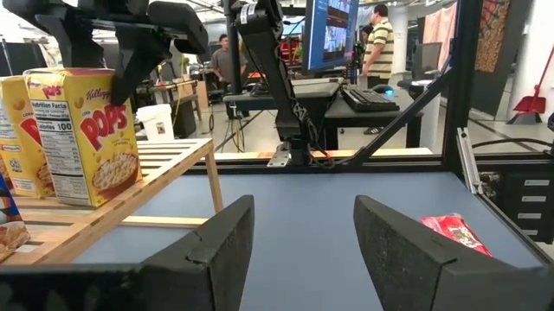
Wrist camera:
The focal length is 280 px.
How far must I push the gripper forward so the fingertips line up with the yellow cereal box at pixel x=85, y=126? (in centimetres)
Answer:
15.4 cm.
The yellow cereal box at pixel x=85, y=126, left of the hand or right of it?
Answer:
Left.
